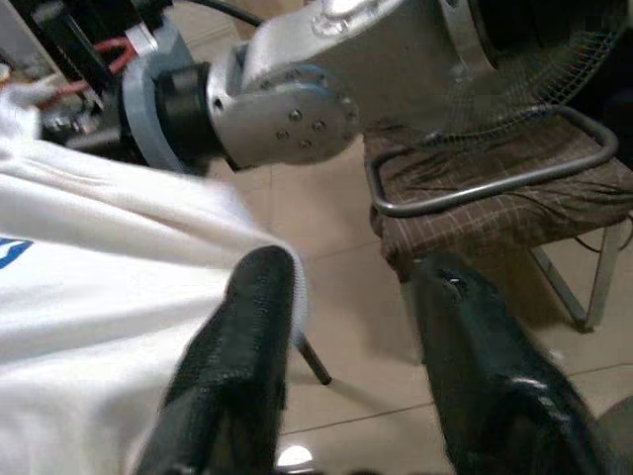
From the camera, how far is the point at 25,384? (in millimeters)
Roughly 110 mm.
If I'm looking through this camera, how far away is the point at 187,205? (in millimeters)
142 mm from the camera.
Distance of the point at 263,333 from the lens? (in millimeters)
About 65 mm from the camera.
